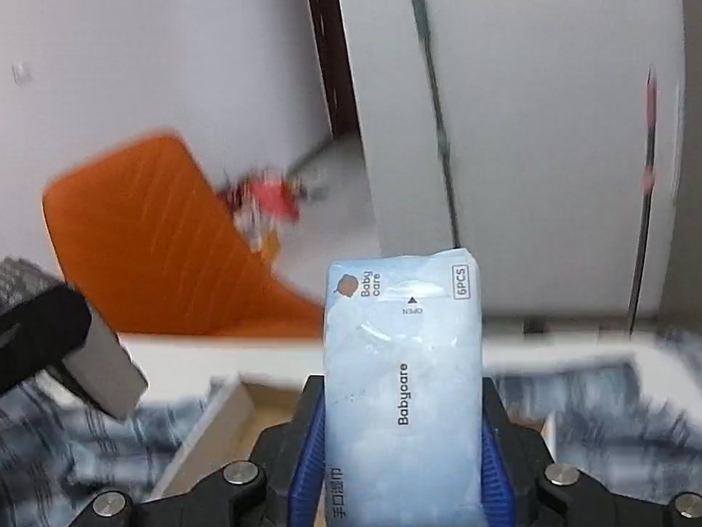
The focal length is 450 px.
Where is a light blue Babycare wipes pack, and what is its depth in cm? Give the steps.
Position in the image: (401, 367)
Edges: (325, 406), (481, 402)
Size in pixels = √((481 - 325)² + (406 - 402)²) = 156 px
Actual size ≈ 3.7 cm
Depth = focal length · actual size / size in pixels = 450 · 3.7 / 156 = 10.7 cm
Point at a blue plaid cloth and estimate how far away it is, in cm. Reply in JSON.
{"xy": [33, 462], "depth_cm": 25.2}
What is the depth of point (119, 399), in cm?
12.1
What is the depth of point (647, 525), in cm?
6.3
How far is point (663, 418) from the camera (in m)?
0.284
